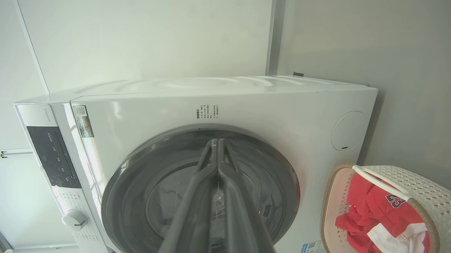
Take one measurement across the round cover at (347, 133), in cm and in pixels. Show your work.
Real size ≈ 10.9 cm
Endpoints: (342, 150), (355, 111)
Size in pixels = √((355 - 342)² + (150 - 111)²) = 41 px
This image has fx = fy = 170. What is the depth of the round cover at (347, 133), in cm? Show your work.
Depth = focal length × real size / size in pixels = 170 × 10.9 / 41 = 45.2 cm
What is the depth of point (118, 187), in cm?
38.3
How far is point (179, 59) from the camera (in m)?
0.863
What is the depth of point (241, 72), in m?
0.940
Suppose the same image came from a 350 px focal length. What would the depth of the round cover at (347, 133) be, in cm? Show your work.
Depth = focal length × real size / size in pixels = 350 × 10.9 / 41 = 93.0 cm
